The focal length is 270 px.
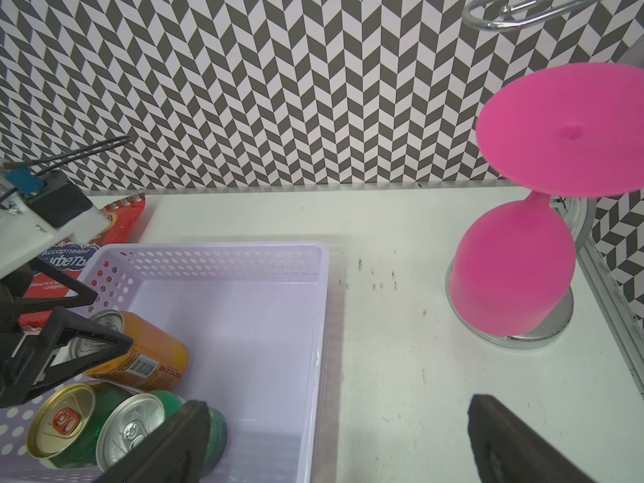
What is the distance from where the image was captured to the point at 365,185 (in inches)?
20.99

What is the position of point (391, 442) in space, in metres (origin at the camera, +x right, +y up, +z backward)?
(0.074, -0.202, -0.282)

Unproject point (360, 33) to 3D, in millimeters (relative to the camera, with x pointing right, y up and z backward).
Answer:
(51, 258, -370)

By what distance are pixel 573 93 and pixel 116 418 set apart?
36.2 centimetres

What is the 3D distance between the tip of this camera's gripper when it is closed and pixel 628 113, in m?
0.169

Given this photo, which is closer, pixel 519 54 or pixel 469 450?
pixel 469 450

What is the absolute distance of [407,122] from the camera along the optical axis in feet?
1.481

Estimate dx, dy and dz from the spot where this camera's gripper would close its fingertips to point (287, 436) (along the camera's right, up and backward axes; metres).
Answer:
(-0.038, -0.149, -0.199)

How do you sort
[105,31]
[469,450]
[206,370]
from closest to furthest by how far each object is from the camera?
1. [469,450]
2. [206,370]
3. [105,31]

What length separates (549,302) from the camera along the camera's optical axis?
192 millimetres

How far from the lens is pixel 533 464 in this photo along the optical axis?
61 millimetres

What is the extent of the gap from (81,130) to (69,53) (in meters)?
0.134

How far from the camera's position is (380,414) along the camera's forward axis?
0.298 metres

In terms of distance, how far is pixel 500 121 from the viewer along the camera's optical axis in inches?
5.26

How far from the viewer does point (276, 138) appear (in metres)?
0.484

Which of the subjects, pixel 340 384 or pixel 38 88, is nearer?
pixel 340 384

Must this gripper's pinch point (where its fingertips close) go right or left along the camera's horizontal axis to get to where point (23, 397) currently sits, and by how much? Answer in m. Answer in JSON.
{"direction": "left", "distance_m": 0.222}

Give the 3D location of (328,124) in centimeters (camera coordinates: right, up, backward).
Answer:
(1.2, 18.3, -46.2)

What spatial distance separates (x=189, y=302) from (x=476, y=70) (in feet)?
1.715

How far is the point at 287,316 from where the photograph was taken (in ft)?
1.238

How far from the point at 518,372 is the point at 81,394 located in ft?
1.483

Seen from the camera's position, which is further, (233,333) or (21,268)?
(233,333)

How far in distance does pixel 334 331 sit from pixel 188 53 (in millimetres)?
426

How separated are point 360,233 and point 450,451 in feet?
0.959

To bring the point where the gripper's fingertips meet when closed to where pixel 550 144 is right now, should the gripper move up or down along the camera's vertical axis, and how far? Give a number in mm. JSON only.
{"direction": "up", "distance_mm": 95}

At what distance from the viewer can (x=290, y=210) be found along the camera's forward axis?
507mm

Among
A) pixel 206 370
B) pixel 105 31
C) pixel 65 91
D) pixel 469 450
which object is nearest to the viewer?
pixel 469 450
